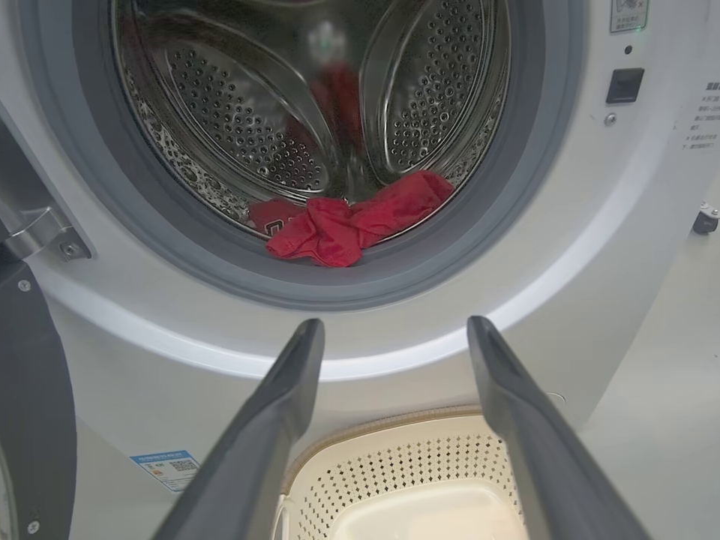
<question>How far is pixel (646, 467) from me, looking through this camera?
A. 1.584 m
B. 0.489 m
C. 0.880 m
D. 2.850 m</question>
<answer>B</answer>
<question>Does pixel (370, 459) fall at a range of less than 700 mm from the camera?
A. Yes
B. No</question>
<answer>A</answer>
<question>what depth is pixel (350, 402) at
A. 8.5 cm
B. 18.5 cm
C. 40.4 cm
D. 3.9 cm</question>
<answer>C</answer>
